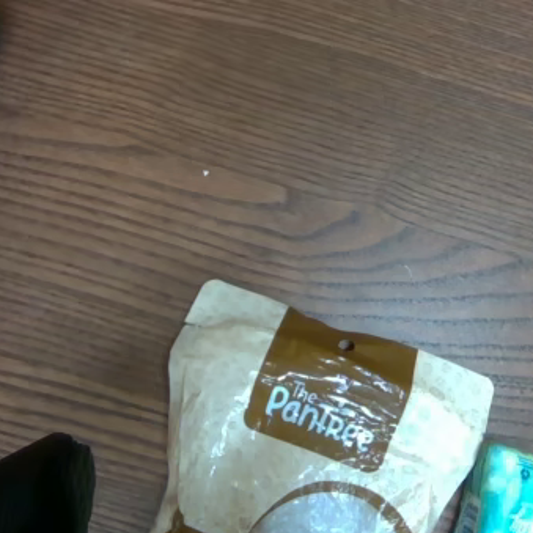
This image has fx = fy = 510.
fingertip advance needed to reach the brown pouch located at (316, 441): 10 centimetres
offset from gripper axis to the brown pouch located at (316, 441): left 1 centimetre; down 9 centimetres
